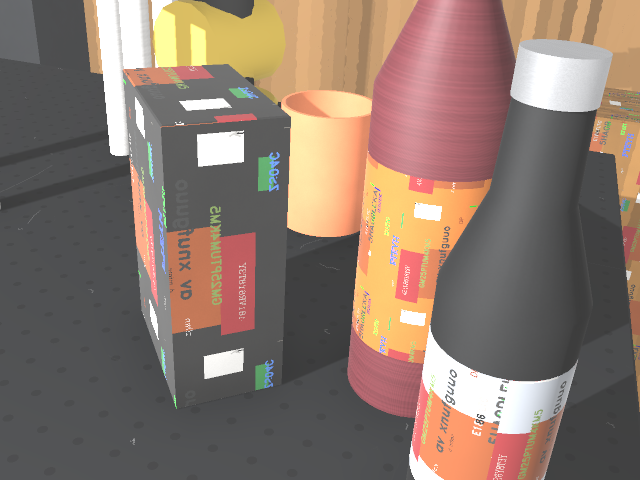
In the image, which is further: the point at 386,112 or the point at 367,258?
the point at 367,258

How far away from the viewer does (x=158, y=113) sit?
33.5 cm

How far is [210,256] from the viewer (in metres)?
0.36

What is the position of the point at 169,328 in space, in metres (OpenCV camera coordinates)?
(-0.083, 0.049, 0.380)

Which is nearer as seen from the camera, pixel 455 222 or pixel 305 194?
pixel 455 222

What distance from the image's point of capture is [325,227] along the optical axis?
1.958ft

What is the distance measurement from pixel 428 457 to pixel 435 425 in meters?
0.02

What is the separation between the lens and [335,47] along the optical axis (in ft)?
10.43

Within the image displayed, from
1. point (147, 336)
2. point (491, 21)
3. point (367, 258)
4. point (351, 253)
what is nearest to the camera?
point (491, 21)

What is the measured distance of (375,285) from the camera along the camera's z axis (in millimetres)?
377

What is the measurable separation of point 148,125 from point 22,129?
1.719ft

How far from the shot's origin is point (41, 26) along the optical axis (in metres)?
1.77

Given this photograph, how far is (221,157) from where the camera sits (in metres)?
0.34

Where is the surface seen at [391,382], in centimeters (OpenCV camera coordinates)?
(4.1, 8.2, 39.5)

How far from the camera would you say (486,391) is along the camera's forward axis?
0.26m

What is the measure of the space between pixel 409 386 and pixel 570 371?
139 millimetres

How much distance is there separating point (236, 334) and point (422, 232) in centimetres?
12.3
